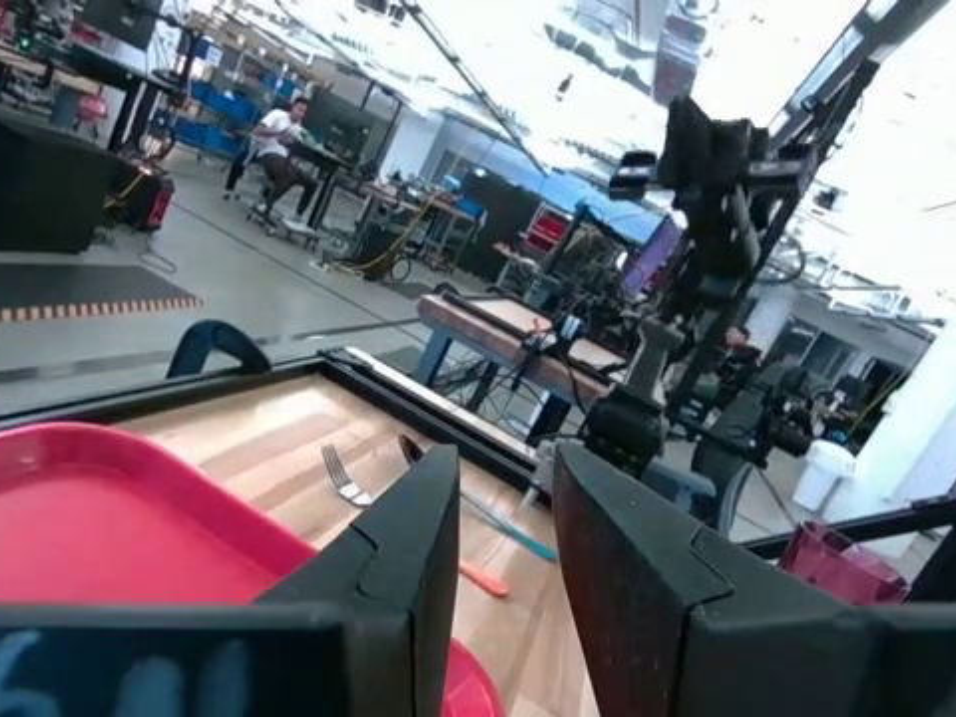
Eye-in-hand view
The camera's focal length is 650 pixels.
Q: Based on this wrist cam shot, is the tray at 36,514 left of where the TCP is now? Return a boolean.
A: True
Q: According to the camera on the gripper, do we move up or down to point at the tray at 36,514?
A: Down
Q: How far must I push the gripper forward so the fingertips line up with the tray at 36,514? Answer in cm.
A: 23.0 cm
